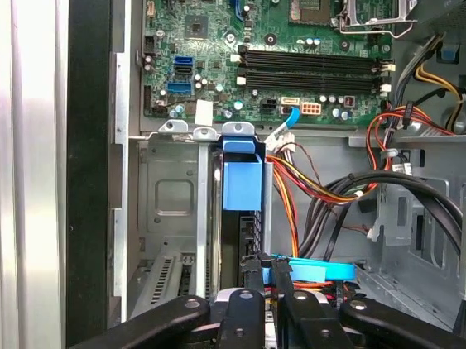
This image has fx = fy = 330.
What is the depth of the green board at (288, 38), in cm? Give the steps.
Physical size ~ 23.6 cm
Endpoints: (149, 38), (390, 38)
Size in the image = 390 - 149 = 241 px
Distance = focal length * physical size / size in the image = 330 * 23.6 / 241 = 32.3 cm
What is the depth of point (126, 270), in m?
0.16
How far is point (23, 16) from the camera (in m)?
0.31
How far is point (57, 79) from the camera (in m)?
0.31
